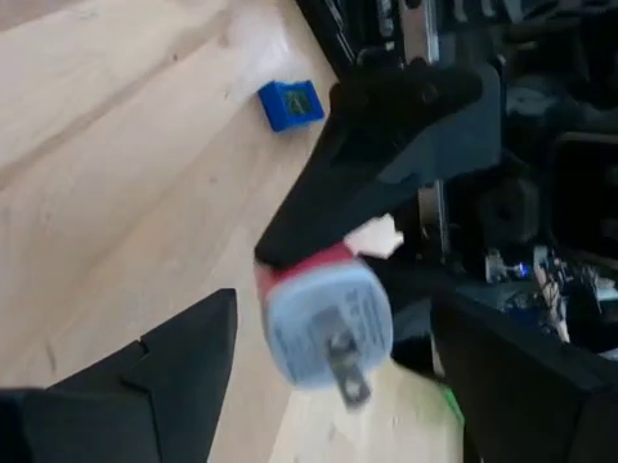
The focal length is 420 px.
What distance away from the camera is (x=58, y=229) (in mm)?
165

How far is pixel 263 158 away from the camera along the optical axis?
0.297 meters

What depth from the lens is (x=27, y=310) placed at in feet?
0.488

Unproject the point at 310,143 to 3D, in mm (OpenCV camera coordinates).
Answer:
(1, -76, 361)

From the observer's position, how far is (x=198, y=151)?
0.244 m

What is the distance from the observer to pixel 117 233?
0.613 feet

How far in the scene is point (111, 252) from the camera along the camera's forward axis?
18.2 cm

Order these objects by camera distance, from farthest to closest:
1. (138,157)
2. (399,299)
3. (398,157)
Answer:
(138,157)
(399,299)
(398,157)

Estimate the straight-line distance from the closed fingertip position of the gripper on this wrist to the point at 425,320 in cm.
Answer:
4.6

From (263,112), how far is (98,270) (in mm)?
181

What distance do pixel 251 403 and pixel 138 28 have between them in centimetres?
21.7

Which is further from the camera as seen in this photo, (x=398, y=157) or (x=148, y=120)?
(x=148, y=120)

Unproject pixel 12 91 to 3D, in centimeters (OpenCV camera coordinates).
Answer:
(-12.0, -5.6, 16.3)

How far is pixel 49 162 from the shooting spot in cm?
16.9

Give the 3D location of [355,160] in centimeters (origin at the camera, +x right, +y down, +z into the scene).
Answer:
(1.4, -2.2, 12.9)

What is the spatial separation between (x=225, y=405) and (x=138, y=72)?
0.182 metres

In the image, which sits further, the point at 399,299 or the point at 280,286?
the point at 399,299

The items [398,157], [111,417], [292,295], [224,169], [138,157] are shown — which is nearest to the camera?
[111,417]

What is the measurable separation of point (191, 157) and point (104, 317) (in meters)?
0.104

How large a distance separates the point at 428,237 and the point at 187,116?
6.19 inches

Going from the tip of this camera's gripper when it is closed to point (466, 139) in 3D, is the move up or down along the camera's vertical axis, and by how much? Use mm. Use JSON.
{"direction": "up", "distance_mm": 46}

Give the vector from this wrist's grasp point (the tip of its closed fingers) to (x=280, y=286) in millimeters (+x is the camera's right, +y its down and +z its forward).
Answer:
(-14, -6, -11)

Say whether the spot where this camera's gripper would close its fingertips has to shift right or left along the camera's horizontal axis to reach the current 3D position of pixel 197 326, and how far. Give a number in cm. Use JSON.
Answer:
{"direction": "left", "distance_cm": 2.8}

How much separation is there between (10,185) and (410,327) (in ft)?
0.509

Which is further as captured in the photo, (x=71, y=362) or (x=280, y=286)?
(x=71, y=362)

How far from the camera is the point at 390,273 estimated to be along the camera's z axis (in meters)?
0.156

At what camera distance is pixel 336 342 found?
9.7cm
